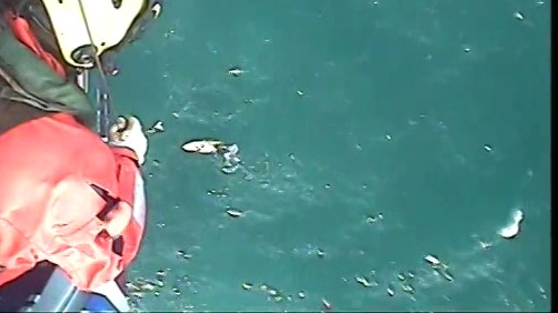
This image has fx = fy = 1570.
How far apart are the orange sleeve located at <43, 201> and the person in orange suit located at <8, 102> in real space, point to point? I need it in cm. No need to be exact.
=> Straight-line distance, the orange sleeve located at <43, 201> to the person in orange suit located at <8, 102>: 18 cm.
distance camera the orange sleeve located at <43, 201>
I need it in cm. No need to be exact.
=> Seen from the camera, the orange sleeve located at <43, 201> lies at a depth of 266 cm.
